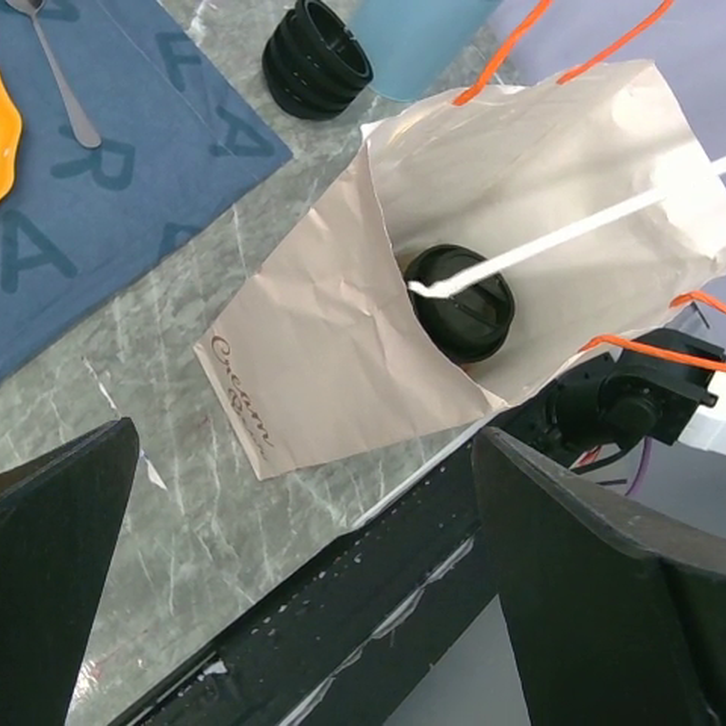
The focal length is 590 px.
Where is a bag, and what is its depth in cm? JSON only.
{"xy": [325, 371], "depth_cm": 30.0}
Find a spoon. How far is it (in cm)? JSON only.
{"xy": [83, 132], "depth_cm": 44.6}
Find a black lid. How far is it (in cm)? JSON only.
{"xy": [468, 325], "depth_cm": 40.9}
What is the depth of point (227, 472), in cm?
43.4
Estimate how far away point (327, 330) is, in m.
0.29
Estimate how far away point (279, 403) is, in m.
0.35
